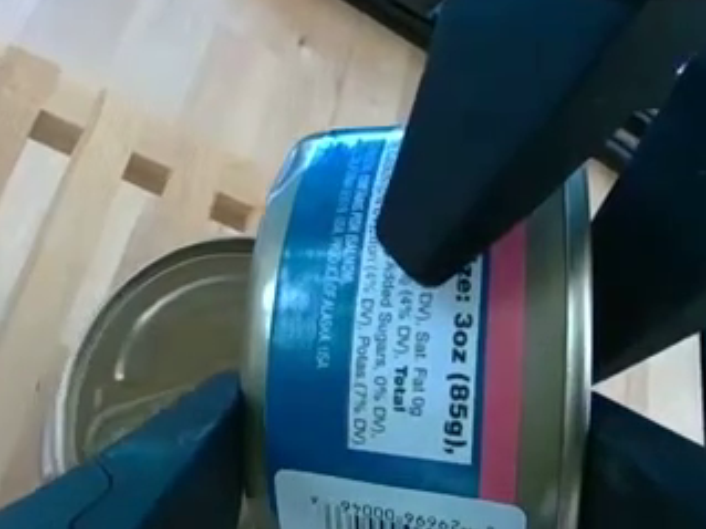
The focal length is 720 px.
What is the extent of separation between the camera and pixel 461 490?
87 mm

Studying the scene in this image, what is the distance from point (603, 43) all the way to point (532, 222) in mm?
28

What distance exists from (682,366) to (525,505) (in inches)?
22.11

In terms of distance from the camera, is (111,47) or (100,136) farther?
(111,47)

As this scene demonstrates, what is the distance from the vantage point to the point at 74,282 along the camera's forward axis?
18.8cm

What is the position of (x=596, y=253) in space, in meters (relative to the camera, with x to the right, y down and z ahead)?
(0.038, -0.002, 0.113)

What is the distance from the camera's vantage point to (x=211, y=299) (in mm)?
155

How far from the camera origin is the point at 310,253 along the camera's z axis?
95 millimetres

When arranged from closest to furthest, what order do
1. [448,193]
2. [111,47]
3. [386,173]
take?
[448,193] < [386,173] < [111,47]

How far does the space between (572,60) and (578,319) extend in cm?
3.3

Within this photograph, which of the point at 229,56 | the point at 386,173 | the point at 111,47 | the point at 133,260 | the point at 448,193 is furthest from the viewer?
the point at 229,56

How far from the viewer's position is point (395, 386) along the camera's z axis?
0.09 metres

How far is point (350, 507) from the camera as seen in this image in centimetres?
9.2

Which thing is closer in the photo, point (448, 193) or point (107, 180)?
point (448, 193)

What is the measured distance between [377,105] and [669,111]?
393 millimetres

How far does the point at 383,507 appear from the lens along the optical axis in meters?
0.09

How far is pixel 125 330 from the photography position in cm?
14.9

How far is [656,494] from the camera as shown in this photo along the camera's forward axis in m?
0.07

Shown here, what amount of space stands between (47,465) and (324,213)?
11.0 centimetres

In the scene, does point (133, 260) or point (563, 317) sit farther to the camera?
point (133, 260)

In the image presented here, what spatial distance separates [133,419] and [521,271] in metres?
0.09

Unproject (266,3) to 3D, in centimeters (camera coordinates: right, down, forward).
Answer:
(-5.8, -17.3, 47.3)

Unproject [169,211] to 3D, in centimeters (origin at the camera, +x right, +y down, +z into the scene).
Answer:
(-5.4, -1.6, 21.0)
